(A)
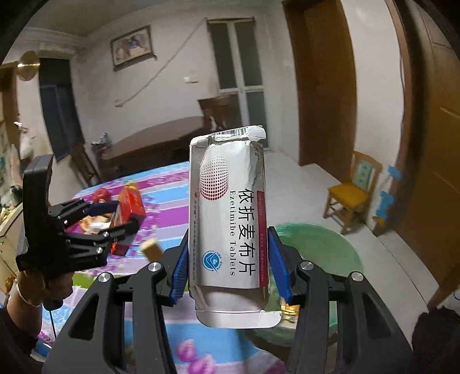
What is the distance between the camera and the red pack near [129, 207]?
Around 0.189 m.

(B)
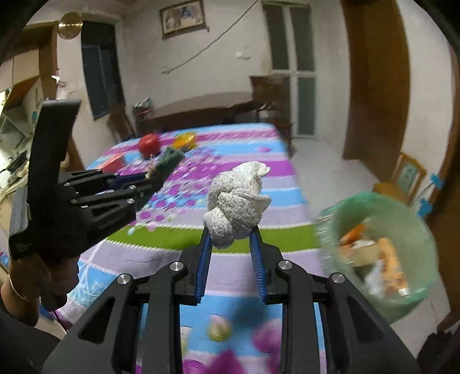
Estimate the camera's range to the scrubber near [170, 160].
Around 0.199 m.

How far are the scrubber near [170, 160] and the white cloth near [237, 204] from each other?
Around 0.120 m.

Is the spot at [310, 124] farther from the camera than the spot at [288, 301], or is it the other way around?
The spot at [310, 124].

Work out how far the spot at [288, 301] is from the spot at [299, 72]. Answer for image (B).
Around 2.513 m.

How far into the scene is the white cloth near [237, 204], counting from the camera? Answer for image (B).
Around 0.118 m.

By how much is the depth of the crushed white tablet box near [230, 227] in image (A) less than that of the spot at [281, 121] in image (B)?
1.736 m.

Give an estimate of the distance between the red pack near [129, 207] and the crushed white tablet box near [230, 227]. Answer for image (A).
Around 0.149 m.

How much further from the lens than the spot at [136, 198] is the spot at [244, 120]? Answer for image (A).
Around 2.118 m.

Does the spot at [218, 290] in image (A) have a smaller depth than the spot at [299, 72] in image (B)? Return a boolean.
True

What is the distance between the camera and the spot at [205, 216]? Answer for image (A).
Around 0.111 m.

